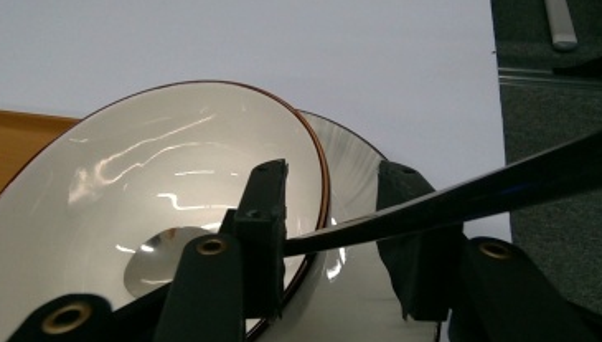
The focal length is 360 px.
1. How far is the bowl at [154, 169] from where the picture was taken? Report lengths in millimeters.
Roughly 158 mm from the viewpoint.
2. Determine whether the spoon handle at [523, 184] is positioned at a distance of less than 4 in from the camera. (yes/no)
Yes.
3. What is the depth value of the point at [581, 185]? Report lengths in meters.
Around 0.040 m.
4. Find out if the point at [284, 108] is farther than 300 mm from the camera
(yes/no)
No.
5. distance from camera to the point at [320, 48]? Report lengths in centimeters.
27.0 cm, roughly.
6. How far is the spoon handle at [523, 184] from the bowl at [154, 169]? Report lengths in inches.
Approximately 5.8 in.
